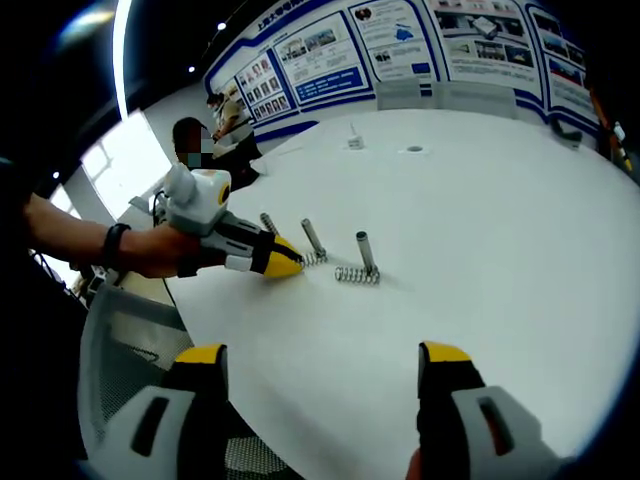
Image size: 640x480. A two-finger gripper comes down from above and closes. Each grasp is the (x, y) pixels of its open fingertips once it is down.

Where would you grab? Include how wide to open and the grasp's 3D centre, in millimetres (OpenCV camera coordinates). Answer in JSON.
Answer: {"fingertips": [[353, 263], [382, 254]], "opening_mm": 33, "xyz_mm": [47, 12, 221]}

